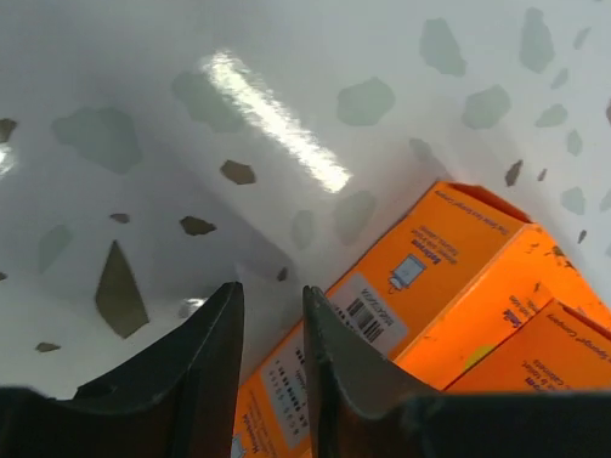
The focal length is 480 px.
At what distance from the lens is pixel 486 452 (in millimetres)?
31

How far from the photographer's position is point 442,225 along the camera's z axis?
0.488ft

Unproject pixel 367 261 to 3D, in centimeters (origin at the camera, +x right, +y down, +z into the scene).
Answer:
(2.1, 1.1, 16.2)

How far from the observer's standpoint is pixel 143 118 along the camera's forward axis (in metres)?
0.12

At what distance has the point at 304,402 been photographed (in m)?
0.14

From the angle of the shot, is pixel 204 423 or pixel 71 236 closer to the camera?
pixel 204 423

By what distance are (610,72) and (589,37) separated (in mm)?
18

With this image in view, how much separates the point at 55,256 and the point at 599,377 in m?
0.15

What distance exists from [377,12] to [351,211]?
0.200 feet

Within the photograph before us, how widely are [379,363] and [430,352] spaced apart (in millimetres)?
54

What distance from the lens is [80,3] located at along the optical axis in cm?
10.8

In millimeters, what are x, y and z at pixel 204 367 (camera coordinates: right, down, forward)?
(-18, 25, 86)

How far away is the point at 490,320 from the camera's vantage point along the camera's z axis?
5.45 inches

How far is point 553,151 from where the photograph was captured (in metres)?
0.18

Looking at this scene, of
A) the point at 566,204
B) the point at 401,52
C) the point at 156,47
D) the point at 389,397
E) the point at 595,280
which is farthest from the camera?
the point at 595,280

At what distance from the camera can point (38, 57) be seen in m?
0.11

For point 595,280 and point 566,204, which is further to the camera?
point 595,280

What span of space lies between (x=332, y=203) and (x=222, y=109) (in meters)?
0.05

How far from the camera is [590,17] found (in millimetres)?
158

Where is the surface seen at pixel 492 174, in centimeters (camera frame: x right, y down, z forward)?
(6.7, -2.0, 17.1)

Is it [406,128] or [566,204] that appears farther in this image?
[566,204]

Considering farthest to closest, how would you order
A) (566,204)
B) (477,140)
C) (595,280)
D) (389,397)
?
(595,280), (566,204), (477,140), (389,397)

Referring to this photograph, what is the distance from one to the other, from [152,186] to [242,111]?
33mm
